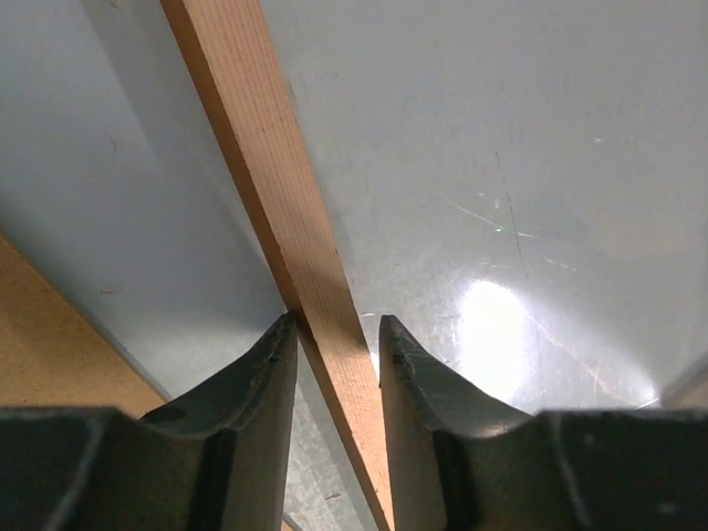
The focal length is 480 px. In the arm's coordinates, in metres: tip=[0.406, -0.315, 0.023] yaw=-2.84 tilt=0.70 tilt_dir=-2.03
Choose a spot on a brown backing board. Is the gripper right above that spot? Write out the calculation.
Brown backing board: pixel (11, 349)
Where the gripper would land: (340, 327)
Error right in the image ≈ -0.085 m
Error up in the image ≈ 0.014 m, after correcting for the viewing angle (in raw pixels, the point is below the landing spot)
Image right, in the arm's axes = (cos(yaw), sin(yaw)) = (cos(-2.84), sin(-2.84)) = (-0.955, -0.297)
Image up, in the arm's axes = (-sin(yaw), cos(yaw)) = (0.297, -0.955)
Move = error right · image right + error up · image up = -0.085 · (-0.955, -0.297) + 0.014 · (0.297, -0.955) = (0.085, 0.012) m
Target = tip + move = (0.406, -0.315) + (0.085, 0.012) = (0.491, -0.303) m
Length of the move = √(0.085² + 0.012²) = 0.086 m
Lined up (within 0.02 m)? 0.086 ≥ 0.02, so no
